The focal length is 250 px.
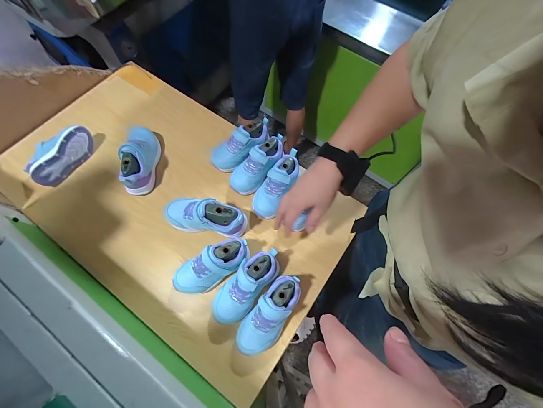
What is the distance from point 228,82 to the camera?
1.614 m

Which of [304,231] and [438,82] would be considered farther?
[304,231]

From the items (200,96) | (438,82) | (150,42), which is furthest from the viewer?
(200,96)

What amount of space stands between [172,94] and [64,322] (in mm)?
598

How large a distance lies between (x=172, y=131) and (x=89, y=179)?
0.751 ft

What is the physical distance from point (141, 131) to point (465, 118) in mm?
638

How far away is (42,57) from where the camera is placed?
1.616 m

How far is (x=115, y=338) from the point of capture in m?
0.376

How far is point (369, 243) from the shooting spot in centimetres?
53.2

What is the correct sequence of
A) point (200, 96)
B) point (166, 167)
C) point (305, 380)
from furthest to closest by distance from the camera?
point (200, 96) > point (305, 380) > point (166, 167)

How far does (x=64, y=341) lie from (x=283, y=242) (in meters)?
0.393

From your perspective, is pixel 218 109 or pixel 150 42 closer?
pixel 150 42

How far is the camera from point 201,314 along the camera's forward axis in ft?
1.640

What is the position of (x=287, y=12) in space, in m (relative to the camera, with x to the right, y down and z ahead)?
(0.047, -0.547, 0.727)

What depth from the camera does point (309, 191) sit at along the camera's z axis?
0.431 meters

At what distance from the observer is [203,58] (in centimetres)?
140.9

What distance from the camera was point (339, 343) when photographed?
0.171 metres

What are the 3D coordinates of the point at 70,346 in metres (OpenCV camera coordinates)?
(-0.290, 0.206, 0.367)

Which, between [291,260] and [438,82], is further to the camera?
[291,260]

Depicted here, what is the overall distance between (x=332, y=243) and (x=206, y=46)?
1315 millimetres

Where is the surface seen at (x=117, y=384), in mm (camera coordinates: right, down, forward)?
(-212, 250, 351)

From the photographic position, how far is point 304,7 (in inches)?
29.02

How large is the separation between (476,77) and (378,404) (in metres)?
0.217
